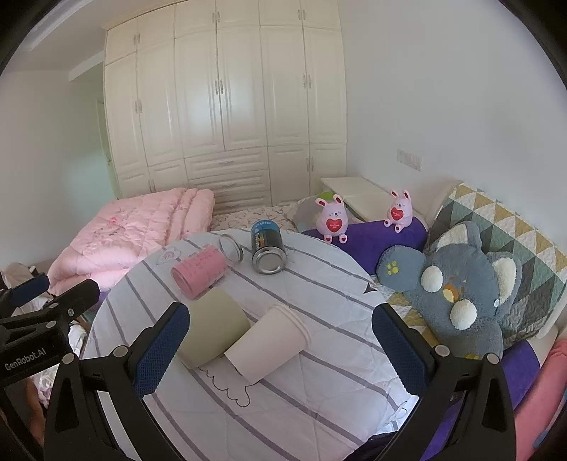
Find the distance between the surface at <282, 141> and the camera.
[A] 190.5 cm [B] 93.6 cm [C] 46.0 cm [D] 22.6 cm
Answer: A
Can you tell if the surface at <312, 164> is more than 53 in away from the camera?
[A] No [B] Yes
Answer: B
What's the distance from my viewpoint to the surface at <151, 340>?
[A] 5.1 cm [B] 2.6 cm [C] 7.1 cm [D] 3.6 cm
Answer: C
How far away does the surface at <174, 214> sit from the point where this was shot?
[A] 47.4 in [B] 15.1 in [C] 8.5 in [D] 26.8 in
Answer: A
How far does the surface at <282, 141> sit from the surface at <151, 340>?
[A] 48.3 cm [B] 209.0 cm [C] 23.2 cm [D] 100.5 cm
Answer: B
